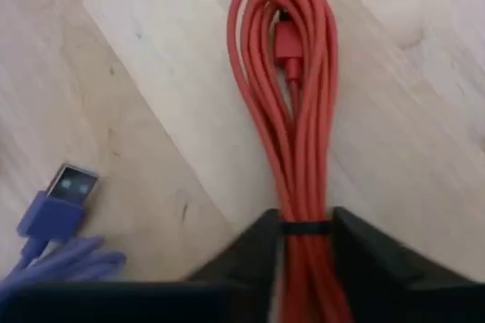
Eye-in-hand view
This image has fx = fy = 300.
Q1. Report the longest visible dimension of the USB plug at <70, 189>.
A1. 32 millimetres

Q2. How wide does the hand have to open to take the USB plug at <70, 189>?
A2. 16 millimetres

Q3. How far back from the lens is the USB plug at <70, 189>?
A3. 99 millimetres

